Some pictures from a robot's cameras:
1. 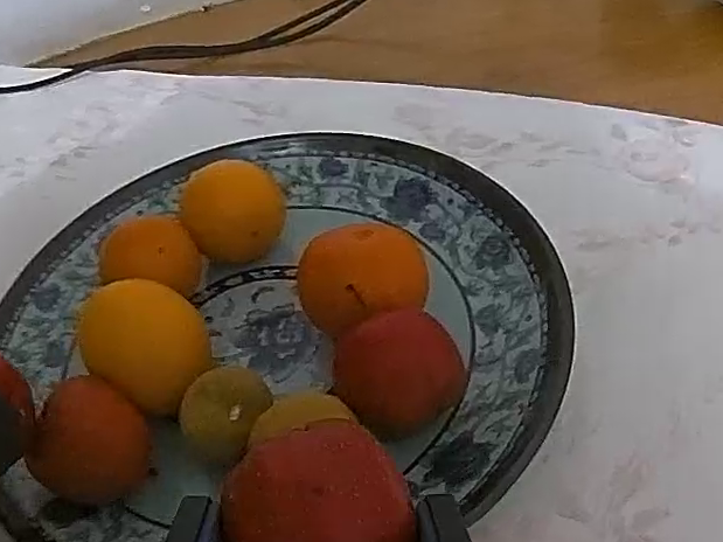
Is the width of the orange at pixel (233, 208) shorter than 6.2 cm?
yes
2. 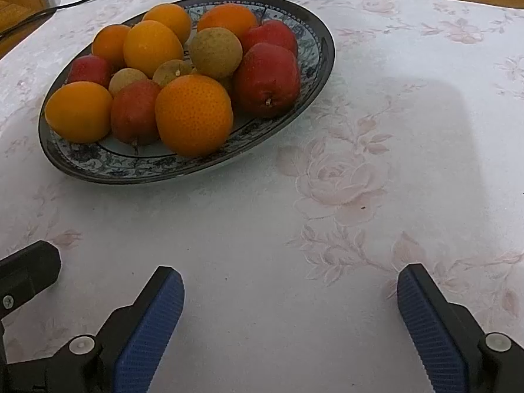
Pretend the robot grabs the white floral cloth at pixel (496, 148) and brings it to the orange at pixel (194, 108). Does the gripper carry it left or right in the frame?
left
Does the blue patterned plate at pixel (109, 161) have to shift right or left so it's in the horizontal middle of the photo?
right
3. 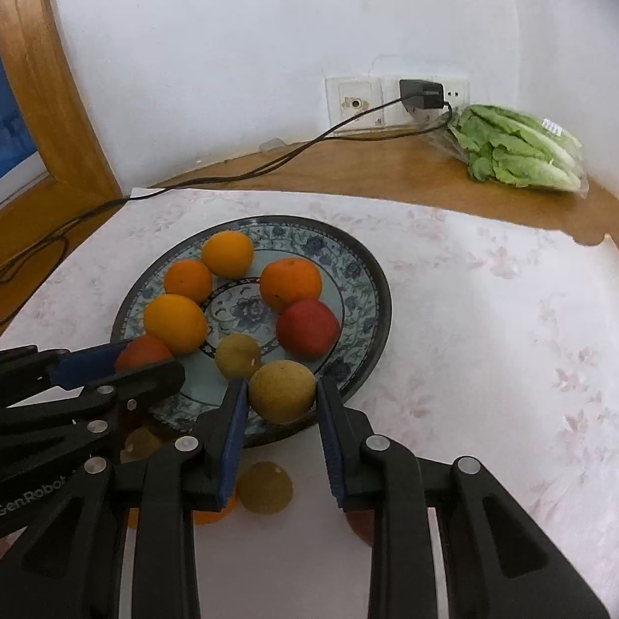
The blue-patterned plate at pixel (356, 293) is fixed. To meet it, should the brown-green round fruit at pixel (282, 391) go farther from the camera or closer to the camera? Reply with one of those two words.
farther
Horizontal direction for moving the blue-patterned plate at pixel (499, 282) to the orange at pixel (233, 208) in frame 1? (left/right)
left
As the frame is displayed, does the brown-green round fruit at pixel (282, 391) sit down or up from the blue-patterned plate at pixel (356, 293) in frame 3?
down
